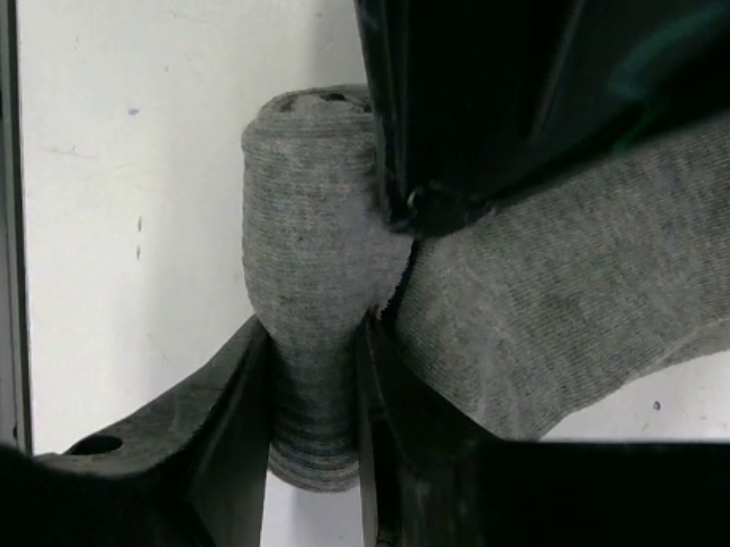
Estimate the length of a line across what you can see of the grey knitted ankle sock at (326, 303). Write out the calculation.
Physical size ≈ 9.0 cm
Edge pixels: (326, 89), (326, 490)
Size in the image = 490 - 89 = 401 px
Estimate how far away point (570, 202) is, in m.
0.139
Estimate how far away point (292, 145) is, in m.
0.120
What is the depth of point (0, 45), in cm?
15.5
